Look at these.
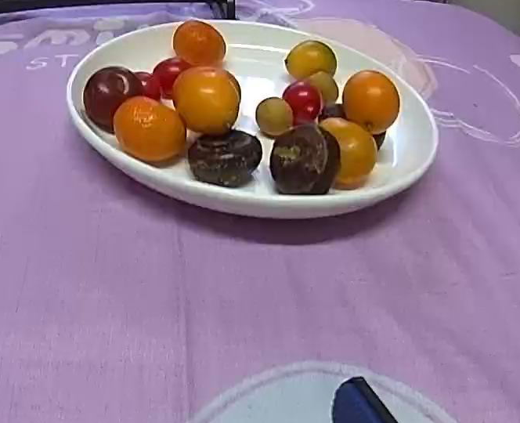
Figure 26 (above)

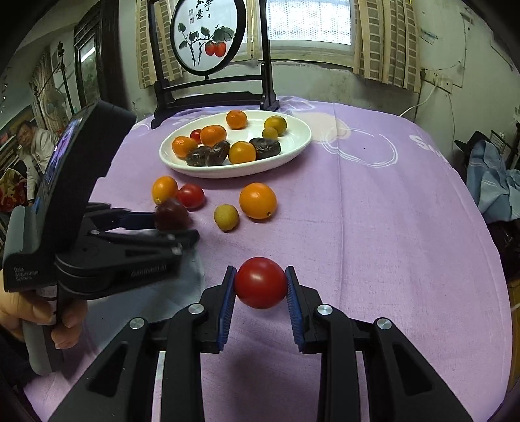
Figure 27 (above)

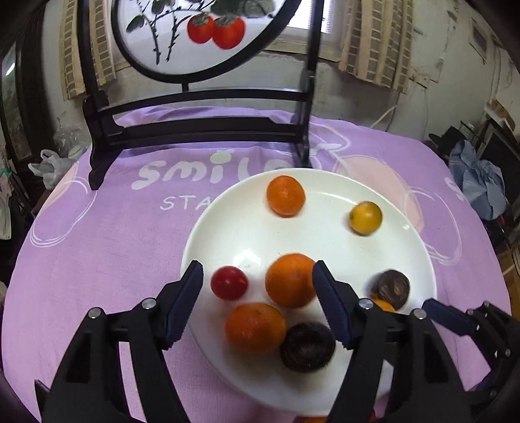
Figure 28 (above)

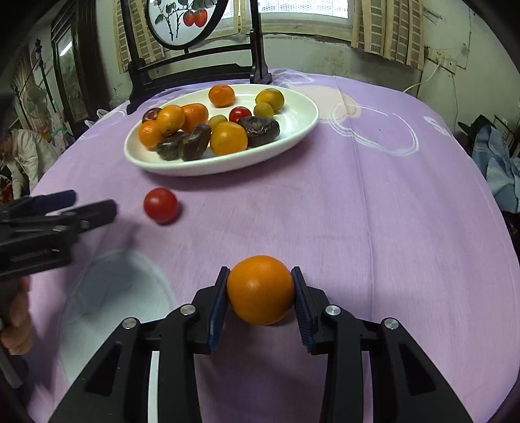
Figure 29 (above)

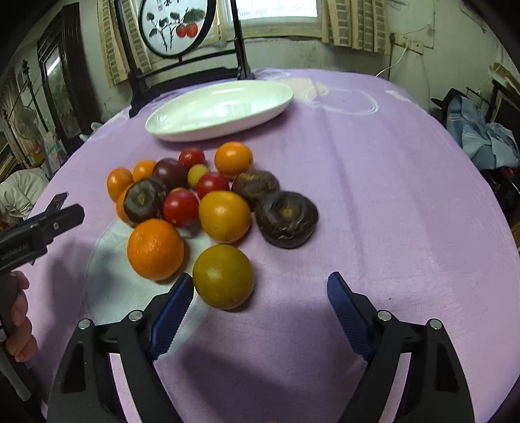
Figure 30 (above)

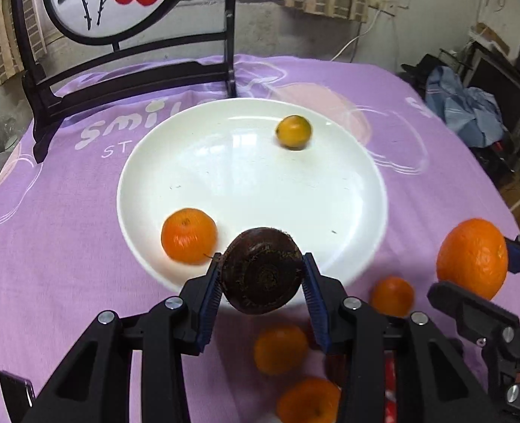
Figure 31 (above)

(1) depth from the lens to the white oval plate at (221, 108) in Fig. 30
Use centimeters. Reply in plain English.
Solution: The z-distance from the camera to the white oval plate at (221, 108) in Fig. 30 is 32 centimetres.
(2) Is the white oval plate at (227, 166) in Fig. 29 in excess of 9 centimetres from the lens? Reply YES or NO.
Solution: YES.
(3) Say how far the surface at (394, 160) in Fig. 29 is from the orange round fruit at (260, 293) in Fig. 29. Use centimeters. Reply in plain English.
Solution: The distance separating the surface at (394, 160) in Fig. 29 and the orange round fruit at (260, 293) in Fig. 29 is roughly 21 centimetres.
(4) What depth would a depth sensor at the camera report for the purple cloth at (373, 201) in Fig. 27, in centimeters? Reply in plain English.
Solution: From where the picture was taken, the purple cloth at (373, 201) in Fig. 27 is about 21 centimetres away.
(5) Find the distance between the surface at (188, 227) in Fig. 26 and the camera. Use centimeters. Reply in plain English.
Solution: The camera's distance to the surface at (188, 227) in Fig. 26 comes out to 26 centimetres.
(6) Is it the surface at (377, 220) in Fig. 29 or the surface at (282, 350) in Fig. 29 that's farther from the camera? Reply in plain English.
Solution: Out of the surface at (377, 220) in Fig. 29 and the surface at (282, 350) in Fig. 29, the one further from the camera is the surface at (377, 220) in Fig. 29.
